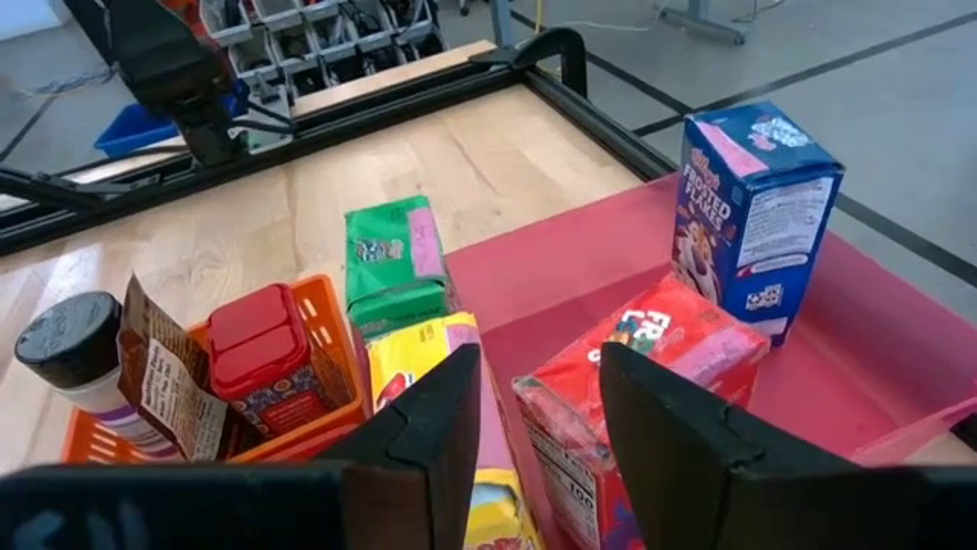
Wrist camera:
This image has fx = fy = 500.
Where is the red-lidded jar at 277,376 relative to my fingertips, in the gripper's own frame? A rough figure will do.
112 millimetres left, 69 millimetres down and 105 millimetres forward
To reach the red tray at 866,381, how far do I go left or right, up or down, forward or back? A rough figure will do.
185 millimetres right, 85 millimetres down and 126 millimetres forward
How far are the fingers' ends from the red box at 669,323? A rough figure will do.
Roughly 68 millimetres
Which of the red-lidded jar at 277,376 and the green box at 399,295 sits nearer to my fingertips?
The green box
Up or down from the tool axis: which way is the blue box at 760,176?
Up
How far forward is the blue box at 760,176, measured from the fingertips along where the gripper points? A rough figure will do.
Roughly 114 millimetres
